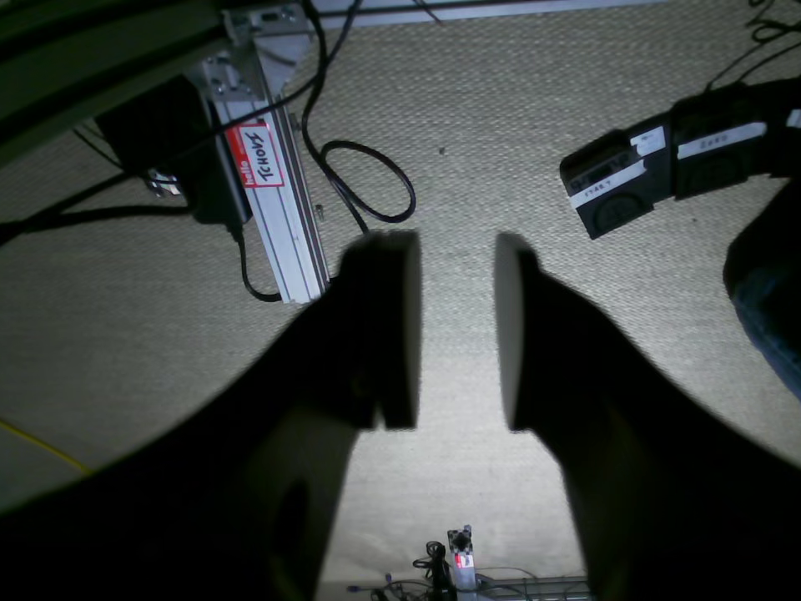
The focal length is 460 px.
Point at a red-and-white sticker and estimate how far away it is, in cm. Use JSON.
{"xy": [252, 144], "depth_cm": 56.0}
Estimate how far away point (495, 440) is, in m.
1.045
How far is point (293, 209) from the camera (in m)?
0.612
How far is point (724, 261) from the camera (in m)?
0.759
